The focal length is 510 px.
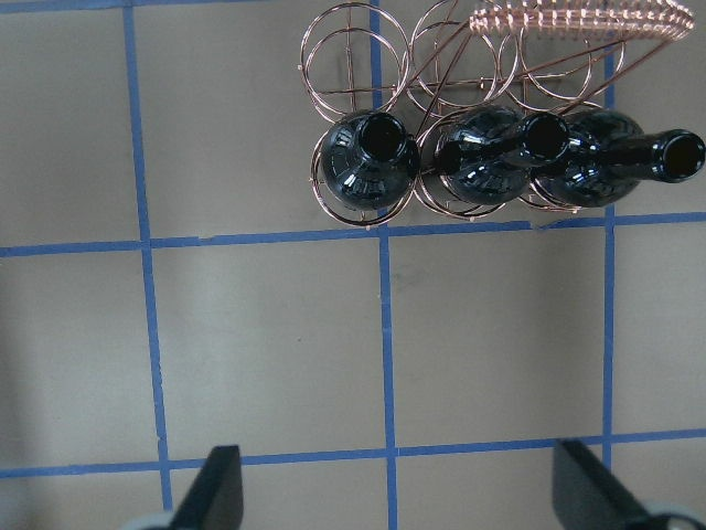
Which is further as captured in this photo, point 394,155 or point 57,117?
point 57,117

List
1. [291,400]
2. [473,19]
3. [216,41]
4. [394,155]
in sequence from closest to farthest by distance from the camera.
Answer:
[473,19]
[394,155]
[216,41]
[291,400]

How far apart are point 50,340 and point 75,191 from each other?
15.7cm

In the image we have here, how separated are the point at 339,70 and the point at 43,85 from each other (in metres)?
0.291

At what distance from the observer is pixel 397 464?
55.1 cm

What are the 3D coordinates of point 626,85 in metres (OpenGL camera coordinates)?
(0.269, 0.178, -0.514)

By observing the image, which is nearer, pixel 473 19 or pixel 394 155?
pixel 473 19

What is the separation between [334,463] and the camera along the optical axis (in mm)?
549

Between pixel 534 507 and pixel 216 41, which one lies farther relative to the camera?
pixel 534 507

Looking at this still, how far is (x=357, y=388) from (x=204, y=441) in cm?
17.3

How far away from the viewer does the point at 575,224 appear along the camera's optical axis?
52.8 centimetres

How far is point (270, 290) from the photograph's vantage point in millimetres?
527

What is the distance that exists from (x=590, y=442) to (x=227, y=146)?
1.630ft

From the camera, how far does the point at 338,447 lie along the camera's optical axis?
547 mm

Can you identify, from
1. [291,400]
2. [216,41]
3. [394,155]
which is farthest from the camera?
[291,400]

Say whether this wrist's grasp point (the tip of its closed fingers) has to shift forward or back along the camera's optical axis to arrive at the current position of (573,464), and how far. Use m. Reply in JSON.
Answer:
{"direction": "back", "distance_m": 0.028}

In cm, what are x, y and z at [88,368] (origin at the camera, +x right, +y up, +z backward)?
(-28.3, -11.1, -53.1)

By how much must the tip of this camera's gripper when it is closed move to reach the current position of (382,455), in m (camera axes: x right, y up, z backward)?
(0.014, -0.149, -0.390)

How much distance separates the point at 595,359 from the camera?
0.544 m

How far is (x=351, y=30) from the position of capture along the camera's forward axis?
470mm

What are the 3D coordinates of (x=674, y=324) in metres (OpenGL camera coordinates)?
(0.336, -0.067, -0.542)

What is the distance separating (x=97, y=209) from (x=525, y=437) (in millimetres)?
508

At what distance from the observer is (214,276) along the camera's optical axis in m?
0.524

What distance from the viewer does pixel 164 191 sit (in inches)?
20.19

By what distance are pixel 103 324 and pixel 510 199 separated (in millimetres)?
420

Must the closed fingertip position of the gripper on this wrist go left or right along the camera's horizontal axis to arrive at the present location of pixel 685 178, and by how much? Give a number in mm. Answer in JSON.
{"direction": "right", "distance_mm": 165}

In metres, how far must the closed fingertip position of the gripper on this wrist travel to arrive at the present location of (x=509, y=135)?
0.199
